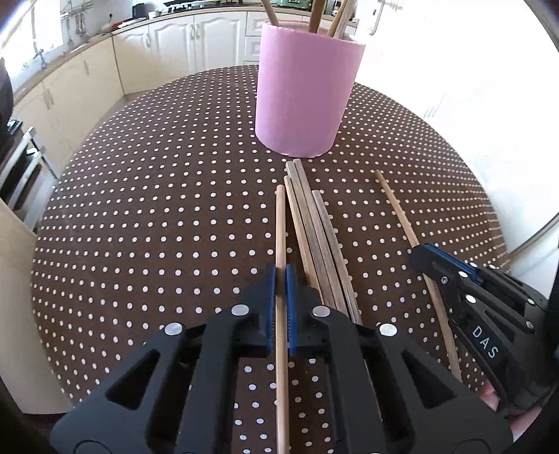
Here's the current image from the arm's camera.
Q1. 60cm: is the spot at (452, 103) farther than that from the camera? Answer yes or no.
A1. No.

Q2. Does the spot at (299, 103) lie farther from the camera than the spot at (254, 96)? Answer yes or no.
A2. No.

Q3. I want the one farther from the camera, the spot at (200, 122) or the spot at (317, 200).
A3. Depth comparison of the spot at (200, 122) and the spot at (317, 200): the farther is the spot at (200, 122).

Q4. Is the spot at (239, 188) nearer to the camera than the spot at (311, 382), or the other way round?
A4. Of the spot at (311, 382) and the spot at (239, 188), the lower depth value goes to the spot at (311, 382).

